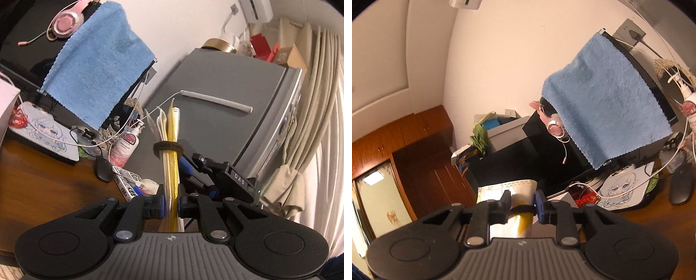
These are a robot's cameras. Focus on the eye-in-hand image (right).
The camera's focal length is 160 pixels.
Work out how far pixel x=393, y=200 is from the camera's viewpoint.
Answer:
1495mm
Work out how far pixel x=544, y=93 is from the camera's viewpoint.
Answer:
563mm
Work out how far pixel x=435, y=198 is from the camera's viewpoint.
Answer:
2236mm
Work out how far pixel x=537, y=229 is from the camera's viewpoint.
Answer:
370mm
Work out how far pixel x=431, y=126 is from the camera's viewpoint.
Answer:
2003mm
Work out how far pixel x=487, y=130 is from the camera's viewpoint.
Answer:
787mm
